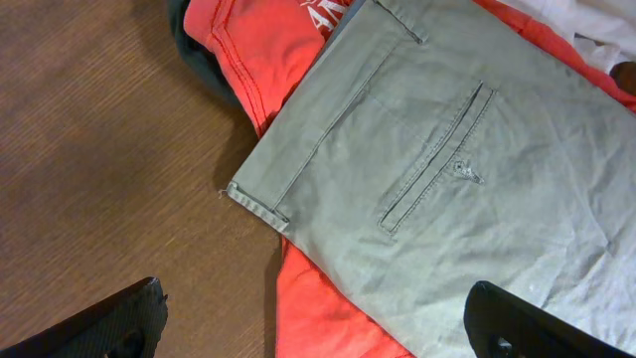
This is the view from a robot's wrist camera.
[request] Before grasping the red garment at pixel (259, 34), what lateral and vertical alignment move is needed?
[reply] left 3.8 cm, then up 6.9 cm
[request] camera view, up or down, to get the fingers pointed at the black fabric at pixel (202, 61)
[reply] up
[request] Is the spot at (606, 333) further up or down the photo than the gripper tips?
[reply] down
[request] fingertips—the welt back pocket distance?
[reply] 16.6 cm
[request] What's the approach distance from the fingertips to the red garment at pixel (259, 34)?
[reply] 16.0 cm
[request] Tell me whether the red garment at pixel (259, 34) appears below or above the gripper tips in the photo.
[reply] above
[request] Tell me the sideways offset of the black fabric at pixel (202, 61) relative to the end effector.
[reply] left 7.6 cm
